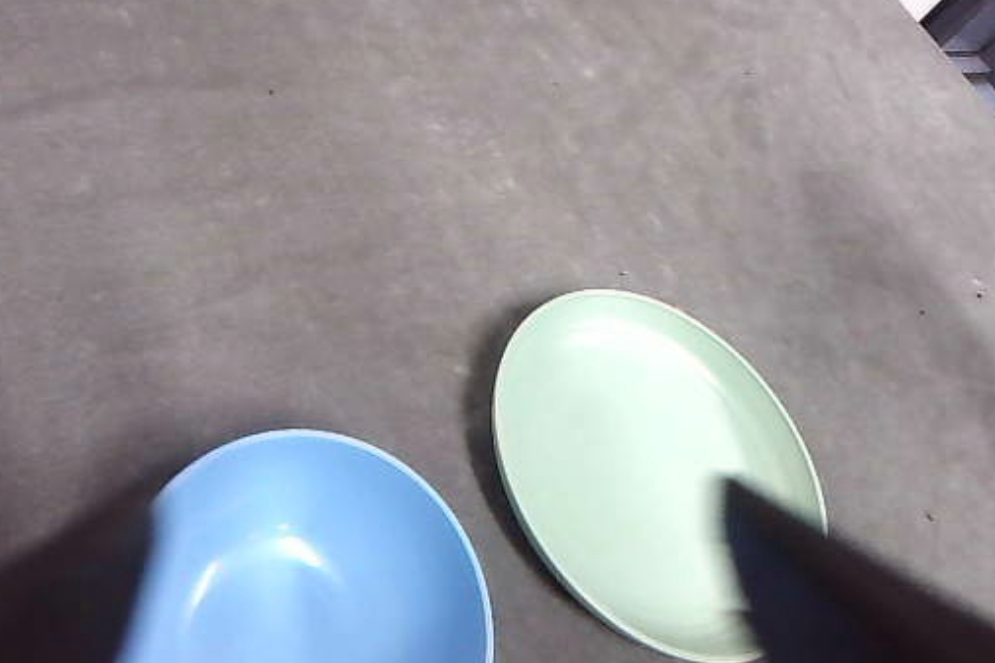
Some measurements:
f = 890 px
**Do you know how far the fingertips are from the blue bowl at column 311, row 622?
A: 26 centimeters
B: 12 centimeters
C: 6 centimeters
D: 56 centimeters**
A: 26 centimeters

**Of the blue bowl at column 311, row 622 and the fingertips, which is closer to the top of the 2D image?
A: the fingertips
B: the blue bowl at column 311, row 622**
A: the fingertips

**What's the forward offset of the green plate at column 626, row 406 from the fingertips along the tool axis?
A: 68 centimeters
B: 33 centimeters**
B: 33 centimeters

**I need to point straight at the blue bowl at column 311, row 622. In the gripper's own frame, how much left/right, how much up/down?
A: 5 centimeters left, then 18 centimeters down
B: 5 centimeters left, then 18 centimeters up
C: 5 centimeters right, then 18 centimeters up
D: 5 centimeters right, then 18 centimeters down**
A: 5 centimeters left, then 18 centimeters down

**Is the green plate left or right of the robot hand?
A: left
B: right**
B: right

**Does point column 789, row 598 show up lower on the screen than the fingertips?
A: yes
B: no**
A: yes

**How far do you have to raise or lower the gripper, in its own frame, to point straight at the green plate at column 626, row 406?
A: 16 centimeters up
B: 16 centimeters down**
B: 16 centimeters down

